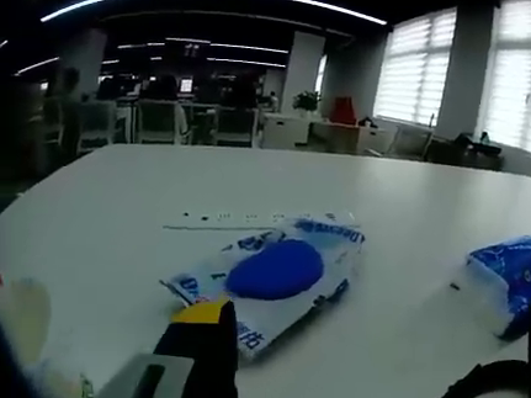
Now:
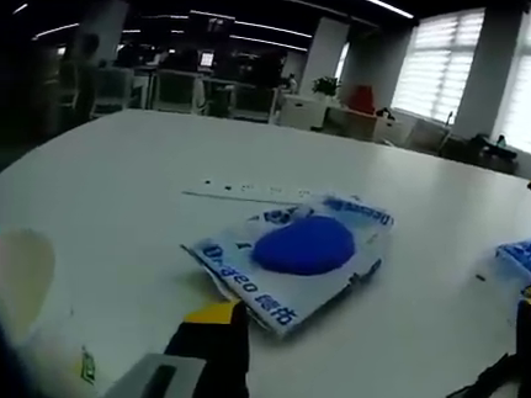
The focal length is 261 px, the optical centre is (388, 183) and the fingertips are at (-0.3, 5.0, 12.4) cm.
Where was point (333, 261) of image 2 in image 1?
[302, 283]
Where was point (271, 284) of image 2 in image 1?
[242, 310]
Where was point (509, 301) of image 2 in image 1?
[487, 308]
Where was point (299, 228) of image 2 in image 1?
[271, 253]
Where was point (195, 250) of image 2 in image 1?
[172, 284]
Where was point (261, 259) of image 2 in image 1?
[234, 287]
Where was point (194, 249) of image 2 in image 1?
[171, 283]
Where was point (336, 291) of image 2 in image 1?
[302, 314]
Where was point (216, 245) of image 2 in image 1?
[191, 278]
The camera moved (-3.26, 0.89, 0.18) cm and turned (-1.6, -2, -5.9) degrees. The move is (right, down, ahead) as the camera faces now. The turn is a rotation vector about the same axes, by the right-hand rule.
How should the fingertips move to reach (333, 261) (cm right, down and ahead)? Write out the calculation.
Match in image 1: (302, 283)
Lens distortion: too large to triangulate
Estimated depth ~ 21.8 cm
Right of the camera ~ -4.8 cm
Down from the camera ~ 6.8 cm
Offset = (right, down, depth) - fingertips = (-4.8, 6.8, 21.8) - (-0.3, 5.0, 12.4) = (-4.5, 1.8, 9.4) cm
Between the fingers? no
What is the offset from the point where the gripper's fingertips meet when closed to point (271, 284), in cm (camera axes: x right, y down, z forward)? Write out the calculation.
Match in image 1: (242, 310)
Lens distortion: too large to triangulate
Estimated depth ~ 16.9 cm
Right of the camera ~ -8.6 cm
Down from the camera ~ 7.4 cm
Offset = (right, down, depth) - fingertips = (-8.6, 7.4, 16.9) - (-0.3, 5.0, 12.4) = (-8.3, 2.4, 4.5) cm
Between the fingers? no
